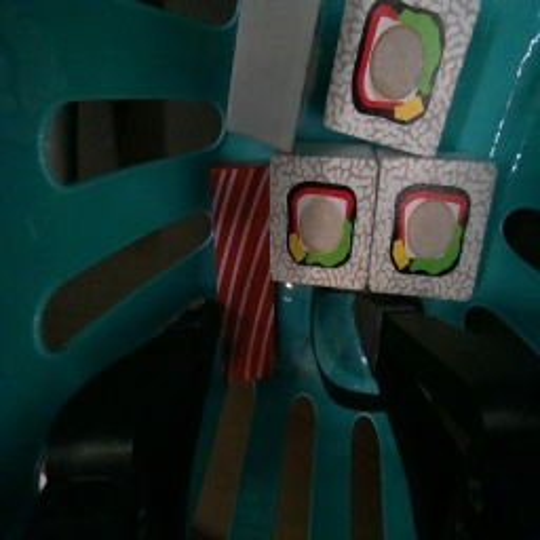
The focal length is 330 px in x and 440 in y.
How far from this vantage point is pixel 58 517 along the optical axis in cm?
6.5

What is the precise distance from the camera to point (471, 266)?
12.1 cm

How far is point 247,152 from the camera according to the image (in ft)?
0.450

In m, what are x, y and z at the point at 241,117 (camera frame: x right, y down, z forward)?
(-0.009, -0.037, 0.106)

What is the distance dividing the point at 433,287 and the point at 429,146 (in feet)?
0.131

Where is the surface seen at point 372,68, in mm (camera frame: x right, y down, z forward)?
(33, -49, 107)

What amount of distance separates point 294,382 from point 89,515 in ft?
0.370

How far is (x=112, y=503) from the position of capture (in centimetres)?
6.7

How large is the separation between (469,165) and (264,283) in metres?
0.081

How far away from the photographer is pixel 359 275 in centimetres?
13.0

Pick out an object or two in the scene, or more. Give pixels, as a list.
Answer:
- plain grey card (275,76)

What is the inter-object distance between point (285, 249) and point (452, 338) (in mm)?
63

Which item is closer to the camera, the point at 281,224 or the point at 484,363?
the point at 484,363

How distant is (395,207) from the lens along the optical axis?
120mm

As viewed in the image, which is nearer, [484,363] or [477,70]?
[484,363]

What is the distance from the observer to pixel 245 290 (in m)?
0.141

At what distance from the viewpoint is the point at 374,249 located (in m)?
0.125
